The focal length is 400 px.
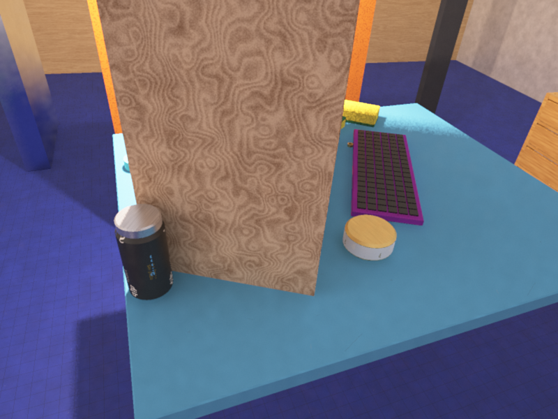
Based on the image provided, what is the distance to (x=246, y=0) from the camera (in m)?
0.377

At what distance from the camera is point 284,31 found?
38.6 centimetres

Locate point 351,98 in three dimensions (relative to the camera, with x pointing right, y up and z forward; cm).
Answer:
(27.9, 42.3, 154.5)

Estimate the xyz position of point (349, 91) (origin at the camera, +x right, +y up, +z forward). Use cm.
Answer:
(26.7, 44.3, 152.4)

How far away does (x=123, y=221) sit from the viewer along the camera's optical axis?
0.503 metres

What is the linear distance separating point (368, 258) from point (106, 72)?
0.982 metres

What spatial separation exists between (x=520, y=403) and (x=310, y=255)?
0.992 meters

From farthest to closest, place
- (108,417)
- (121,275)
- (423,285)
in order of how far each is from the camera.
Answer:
1. (121,275)
2. (108,417)
3. (423,285)

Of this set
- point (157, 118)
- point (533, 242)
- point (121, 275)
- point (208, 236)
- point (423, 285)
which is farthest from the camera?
point (121, 275)

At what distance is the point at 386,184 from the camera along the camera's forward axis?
0.814 m

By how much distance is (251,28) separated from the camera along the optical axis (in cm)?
39.1

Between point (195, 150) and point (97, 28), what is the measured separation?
0.874m

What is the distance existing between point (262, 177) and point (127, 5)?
0.225 metres

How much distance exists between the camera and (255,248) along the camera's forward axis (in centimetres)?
55.7

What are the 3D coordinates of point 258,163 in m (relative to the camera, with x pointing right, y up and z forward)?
(-0.024, 0.054, 0.477)

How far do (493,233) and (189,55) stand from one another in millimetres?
608

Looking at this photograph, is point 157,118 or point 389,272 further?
point 389,272

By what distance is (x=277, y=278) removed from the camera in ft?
1.915

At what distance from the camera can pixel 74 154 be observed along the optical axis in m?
2.119

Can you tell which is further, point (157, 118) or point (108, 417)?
point (108, 417)

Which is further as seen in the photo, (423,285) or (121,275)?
(121,275)

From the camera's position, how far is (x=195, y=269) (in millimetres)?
606

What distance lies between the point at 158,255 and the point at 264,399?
75.0 centimetres
